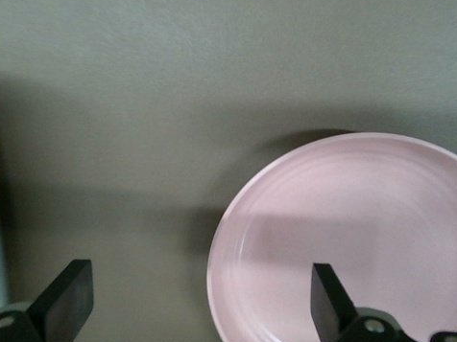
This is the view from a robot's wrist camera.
What is the distance that the fingertips are from the pink plate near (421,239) in cm? No need to be exact. Just the number. 17
